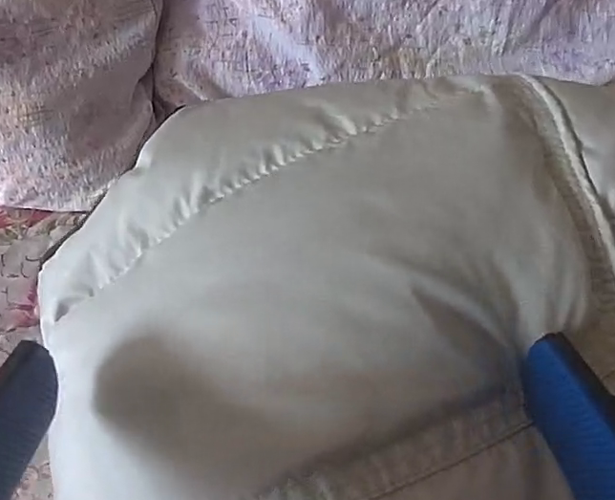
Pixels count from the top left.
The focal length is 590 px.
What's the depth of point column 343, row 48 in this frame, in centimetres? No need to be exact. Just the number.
34
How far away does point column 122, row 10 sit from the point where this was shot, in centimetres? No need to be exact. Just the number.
32
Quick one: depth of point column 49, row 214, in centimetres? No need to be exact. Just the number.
33
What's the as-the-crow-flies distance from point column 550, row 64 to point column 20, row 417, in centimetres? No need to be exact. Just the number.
39
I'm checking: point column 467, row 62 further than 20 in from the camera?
no
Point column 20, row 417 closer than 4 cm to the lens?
no
